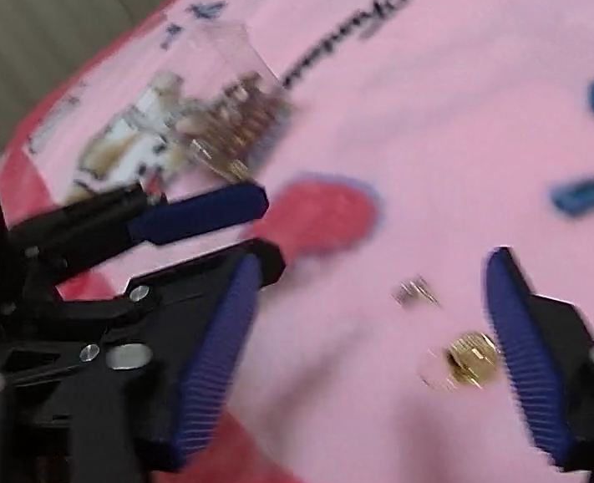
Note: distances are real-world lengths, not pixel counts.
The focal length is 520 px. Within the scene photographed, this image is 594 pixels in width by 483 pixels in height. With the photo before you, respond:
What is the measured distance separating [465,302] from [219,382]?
4.66 inches

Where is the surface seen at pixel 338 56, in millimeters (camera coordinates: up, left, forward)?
(142, -31, 377)

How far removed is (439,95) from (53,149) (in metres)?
0.606

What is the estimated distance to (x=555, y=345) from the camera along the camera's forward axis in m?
0.084

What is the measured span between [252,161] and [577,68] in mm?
215

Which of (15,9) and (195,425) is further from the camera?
(15,9)

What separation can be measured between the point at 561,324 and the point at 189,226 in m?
0.155

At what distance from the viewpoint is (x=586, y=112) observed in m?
0.200

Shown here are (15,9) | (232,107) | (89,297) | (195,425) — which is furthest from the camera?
(15,9)

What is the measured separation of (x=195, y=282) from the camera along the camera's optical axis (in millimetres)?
175

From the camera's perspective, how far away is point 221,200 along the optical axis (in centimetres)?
20.9

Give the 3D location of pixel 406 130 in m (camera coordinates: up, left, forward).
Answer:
(0.060, -0.060, 0.272)

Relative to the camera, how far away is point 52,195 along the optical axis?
0.571 metres

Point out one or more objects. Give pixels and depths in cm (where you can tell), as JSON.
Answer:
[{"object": "gold earring", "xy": [470, 357], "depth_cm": 16.6}, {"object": "clear box", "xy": [228, 106]}, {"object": "silver earring", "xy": [413, 292], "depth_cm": 20.4}]

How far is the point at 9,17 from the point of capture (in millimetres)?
1670

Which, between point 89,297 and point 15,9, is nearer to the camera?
point 89,297

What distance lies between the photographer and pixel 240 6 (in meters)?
0.662

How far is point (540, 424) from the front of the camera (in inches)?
3.15
